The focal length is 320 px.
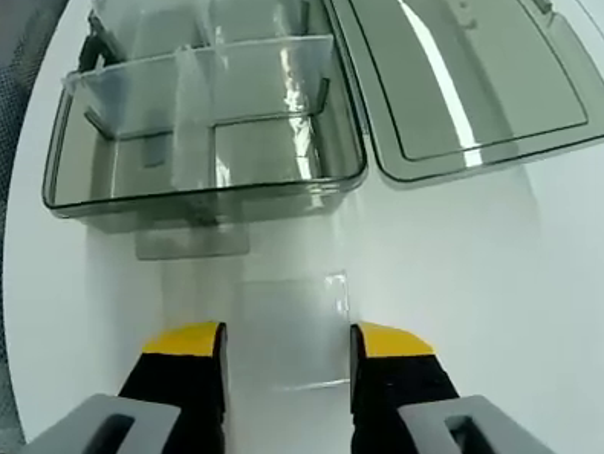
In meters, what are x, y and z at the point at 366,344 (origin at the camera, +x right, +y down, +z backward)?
(0.020, 0.036, -0.093)

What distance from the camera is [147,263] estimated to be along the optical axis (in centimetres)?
13.4

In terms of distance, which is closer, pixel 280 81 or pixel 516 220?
pixel 280 81

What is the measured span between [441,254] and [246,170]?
9.9 cm

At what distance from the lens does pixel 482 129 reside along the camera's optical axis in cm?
10.5

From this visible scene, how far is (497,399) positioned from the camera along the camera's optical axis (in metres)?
0.13

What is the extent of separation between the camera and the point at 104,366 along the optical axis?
12.1 cm

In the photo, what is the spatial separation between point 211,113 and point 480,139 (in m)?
0.12

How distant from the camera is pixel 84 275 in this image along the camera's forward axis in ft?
0.42

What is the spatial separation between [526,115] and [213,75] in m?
0.13

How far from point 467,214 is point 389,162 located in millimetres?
71

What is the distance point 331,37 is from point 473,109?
2.44 inches

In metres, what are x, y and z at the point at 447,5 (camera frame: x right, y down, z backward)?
(0.075, -0.105, -0.119)

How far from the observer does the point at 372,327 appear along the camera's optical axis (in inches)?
4.07

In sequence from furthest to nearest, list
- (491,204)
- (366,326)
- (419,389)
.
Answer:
(491,204), (366,326), (419,389)

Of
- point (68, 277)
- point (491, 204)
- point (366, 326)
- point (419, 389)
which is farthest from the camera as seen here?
point (491, 204)

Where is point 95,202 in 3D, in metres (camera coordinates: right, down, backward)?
(-0.067, -0.006, -0.090)

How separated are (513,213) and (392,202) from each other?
73 mm

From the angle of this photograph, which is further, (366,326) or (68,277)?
(68,277)

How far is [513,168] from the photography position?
155 mm

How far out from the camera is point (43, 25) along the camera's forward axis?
0.17 metres

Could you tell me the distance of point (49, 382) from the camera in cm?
11.5

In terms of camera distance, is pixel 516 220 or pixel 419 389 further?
pixel 516 220
